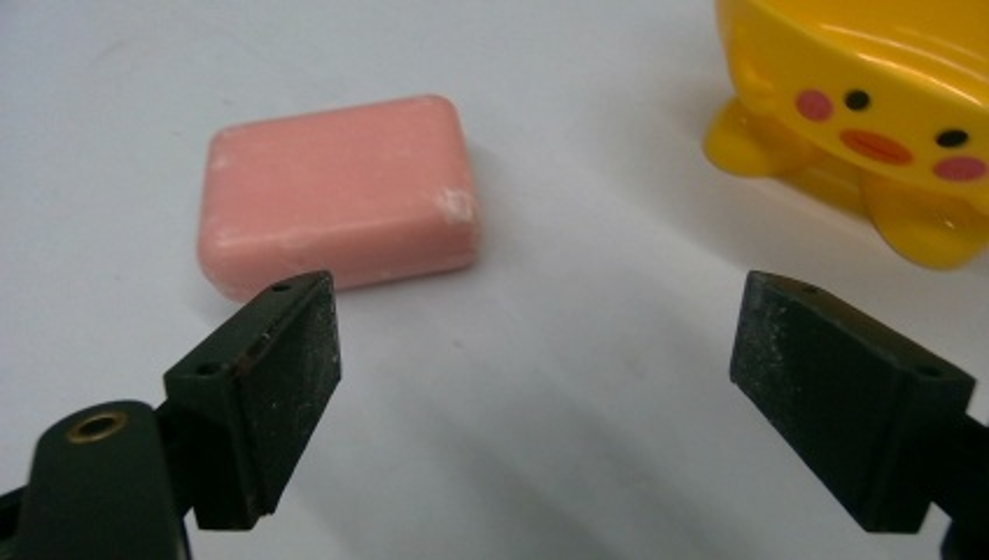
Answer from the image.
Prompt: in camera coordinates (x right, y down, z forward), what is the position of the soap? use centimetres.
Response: -4.2, -2.5, 13.9

